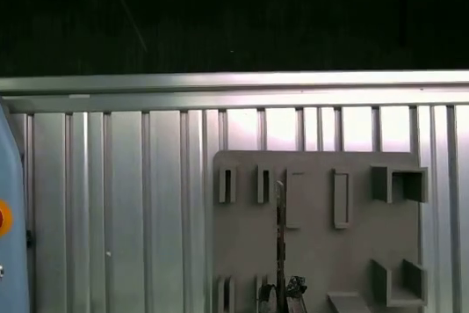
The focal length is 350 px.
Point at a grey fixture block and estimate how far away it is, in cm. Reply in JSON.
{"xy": [405, 186], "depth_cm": 34.9}
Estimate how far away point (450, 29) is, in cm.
118.6
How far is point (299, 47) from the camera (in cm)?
116.3
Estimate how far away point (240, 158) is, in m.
0.35
